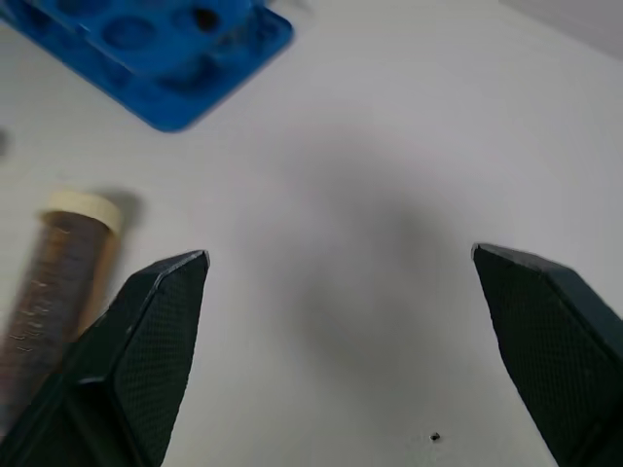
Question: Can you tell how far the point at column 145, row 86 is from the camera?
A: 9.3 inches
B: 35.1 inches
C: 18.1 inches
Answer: A

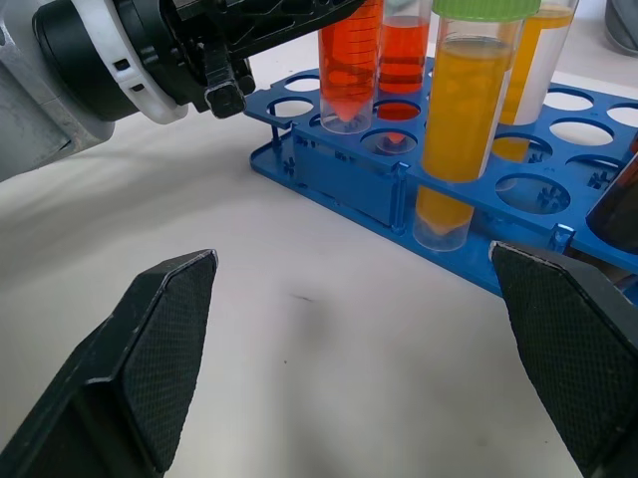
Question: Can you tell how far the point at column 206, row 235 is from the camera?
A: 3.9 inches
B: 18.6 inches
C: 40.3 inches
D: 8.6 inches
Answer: D

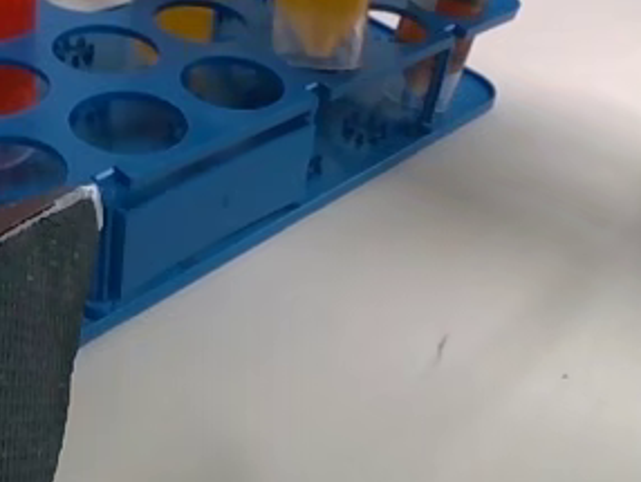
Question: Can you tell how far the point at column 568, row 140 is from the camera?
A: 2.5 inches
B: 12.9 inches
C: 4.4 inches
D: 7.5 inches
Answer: B

